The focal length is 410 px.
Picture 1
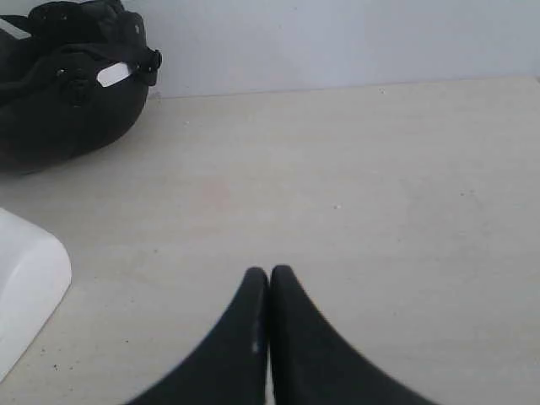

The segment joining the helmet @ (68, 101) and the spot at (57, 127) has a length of 3 centimeters.
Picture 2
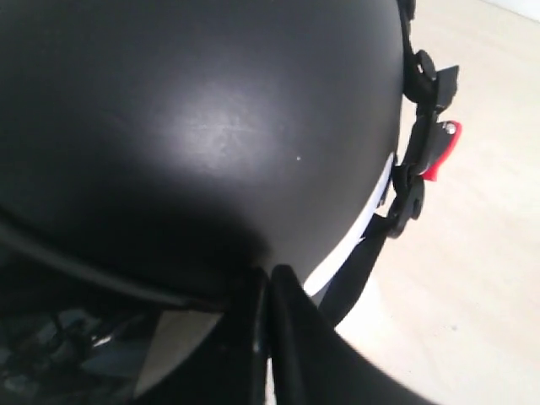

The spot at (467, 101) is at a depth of 49 centimeters.
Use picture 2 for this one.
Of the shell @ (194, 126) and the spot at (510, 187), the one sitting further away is the spot at (510, 187).
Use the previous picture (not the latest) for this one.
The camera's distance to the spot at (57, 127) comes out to 43 centimeters.
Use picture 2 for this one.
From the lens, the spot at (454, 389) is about 36 centimeters away.
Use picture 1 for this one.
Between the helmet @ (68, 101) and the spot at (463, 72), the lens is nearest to the helmet @ (68, 101).
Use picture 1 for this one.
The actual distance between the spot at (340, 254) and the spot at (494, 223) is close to 15 centimeters.
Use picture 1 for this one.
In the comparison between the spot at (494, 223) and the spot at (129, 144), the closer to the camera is the spot at (494, 223).
